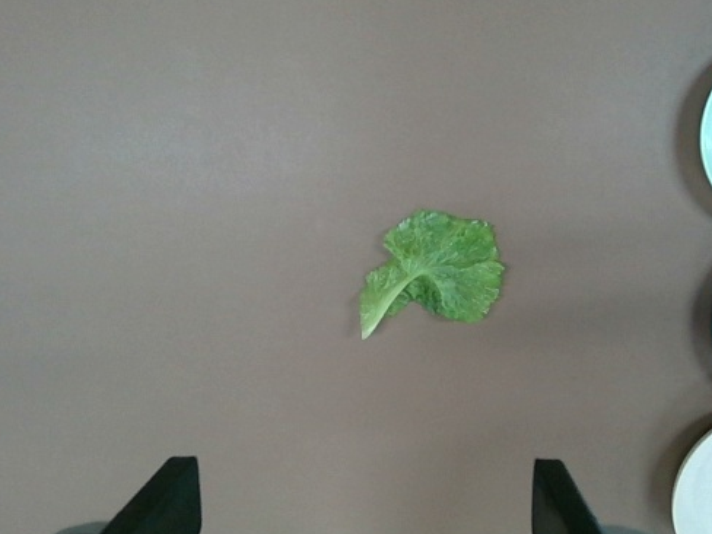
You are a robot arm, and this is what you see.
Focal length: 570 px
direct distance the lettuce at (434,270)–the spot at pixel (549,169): 6.4 inches
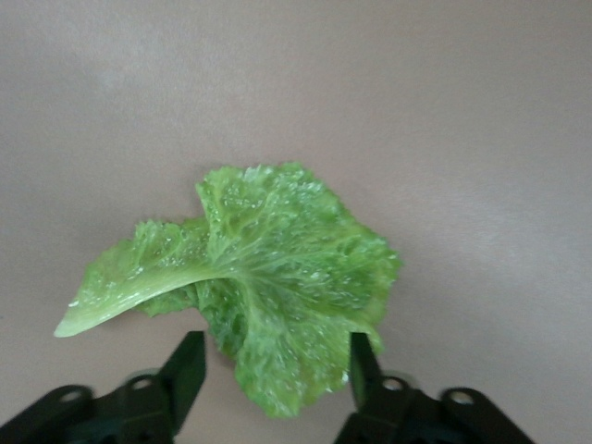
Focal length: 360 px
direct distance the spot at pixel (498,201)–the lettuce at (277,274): 5.2 inches
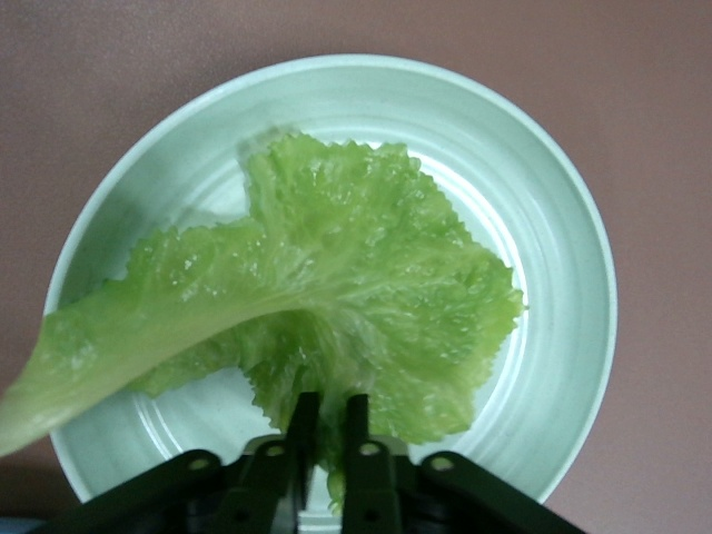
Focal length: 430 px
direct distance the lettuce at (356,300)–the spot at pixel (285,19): 3.9 inches
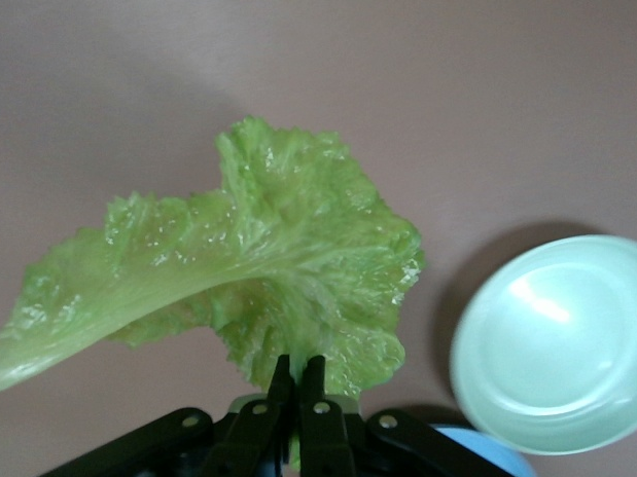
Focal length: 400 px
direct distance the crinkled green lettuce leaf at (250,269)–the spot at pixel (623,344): 14.1 inches
